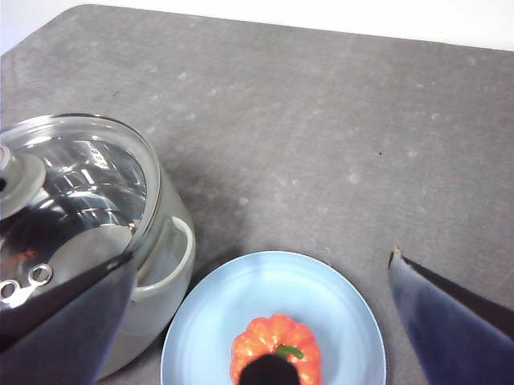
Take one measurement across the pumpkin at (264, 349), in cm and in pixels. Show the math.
Physical size: about 7.2 cm
Edges: (232, 349), (319, 349)
Apparent size = 319 - 232 = 87 px
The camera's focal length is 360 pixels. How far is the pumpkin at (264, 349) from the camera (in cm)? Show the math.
Distance = focal length * physical size / apparent size = 360 * 7.2 / 87 = 29.8 cm
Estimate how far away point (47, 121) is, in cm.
36.3
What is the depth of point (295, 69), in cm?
62.5
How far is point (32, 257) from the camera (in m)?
0.404
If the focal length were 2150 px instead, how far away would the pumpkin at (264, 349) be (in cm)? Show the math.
Distance = focal length * physical size / apparent size = 2150 * 7.2 / 87 = 177.9 cm
